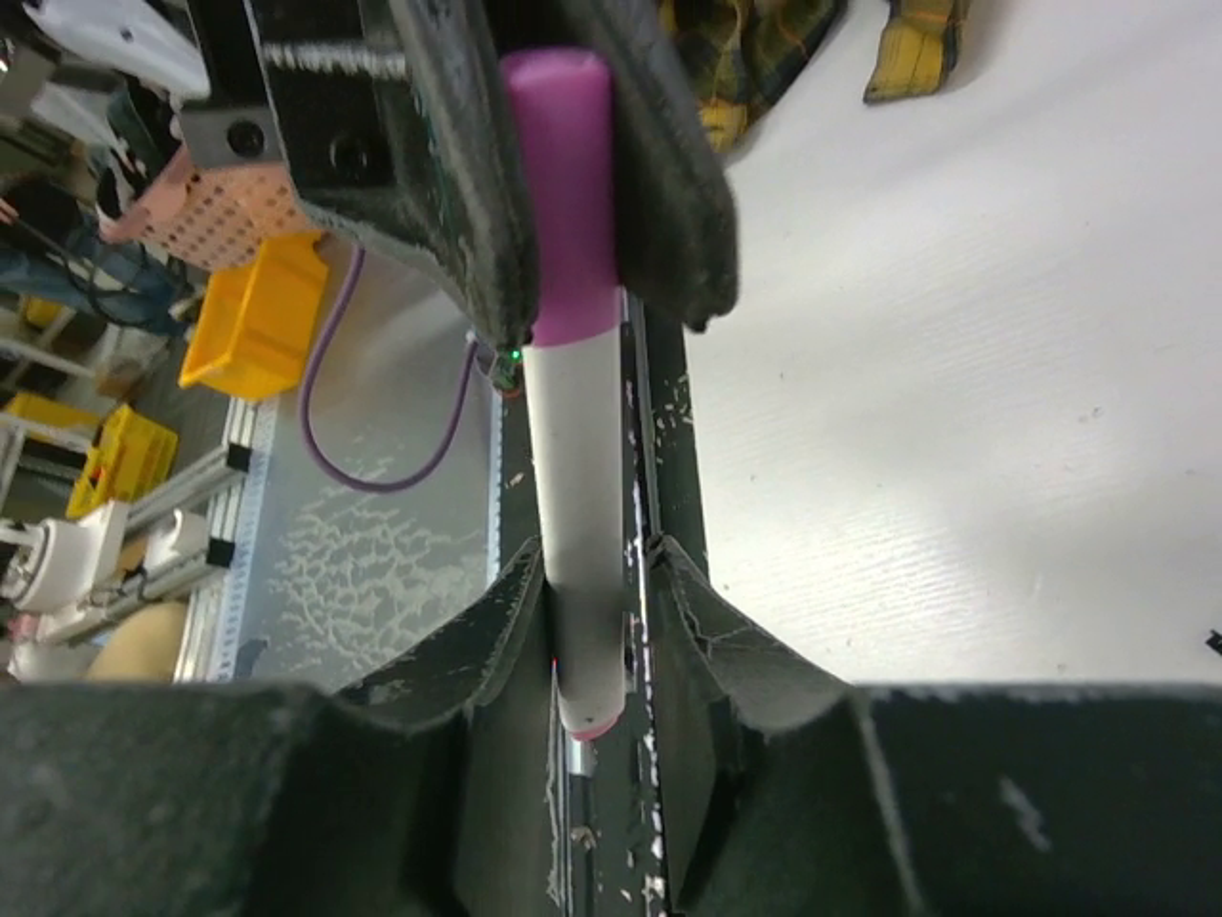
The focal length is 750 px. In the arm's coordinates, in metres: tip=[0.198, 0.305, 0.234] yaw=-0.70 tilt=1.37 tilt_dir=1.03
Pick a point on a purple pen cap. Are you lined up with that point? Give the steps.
Purple pen cap: at (564, 191)
Where the gripper would land, going straight down: (930, 676)
Error right in the image ≈ 0.050 m, after correcting for the viewing angle (in raw pixels, the point is left of the landing spot)
Error up in the image ≈ 0.008 m
Image right, in the arm's axes = (cos(yaw), sin(yaw)) = (cos(-0.70), sin(-0.70)) = (0.765, -0.644)
Image up, in the arm's axes = (-sin(yaw), cos(yaw)) = (0.644, 0.765)
Move = error right * image right + error up * image up = 0.050 * (0.765, -0.644) + 0.008 * (0.644, 0.765) = (0.043, -0.026) m
Goal = tip + move = (0.198, 0.305) + (0.043, -0.026) = (0.241, 0.279) m
Length of the move = sqrt(0.043^2 + (-0.026)^2) = 0.050 m
Lined up (within 0.02 m)? 0.050 >= 0.02, so no
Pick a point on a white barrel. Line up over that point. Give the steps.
White barrel: at (579, 478)
Where the gripper would land, going straight down: (930, 676)
Error right in the image ≈ 0.028 m, after correcting for the viewing angle (in raw pixels, the point is left of the landing spot)
Error up in the image ≈ -0.007 m, after correcting for the viewing angle (in raw pixels, the point is above the landing spot)
Image right, in the arm's axes = (cos(yaw), sin(yaw)) = (cos(-0.70), sin(-0.70)) = (0.765, -0.644)
Image up, in the arm's axes = (-sin(yaw), cos(yaw)) = (0.644, 0.765)
Move = error right * image right + error up * image up = 0.028 * (0.765, -0.644) + (-0.007) * (0.644, 0.765) = (0.017, -0.023) m
Goal = tip + move = (0.198, 0.305) + (0.017, -0.023) = (0.215, 0.282) m
Length of the move = sqrt(0.017^2 + (-0.023)^2) = 0.029 m
Lined up before the move (within 0.02 m)? 0.029 >= 0.02, so no
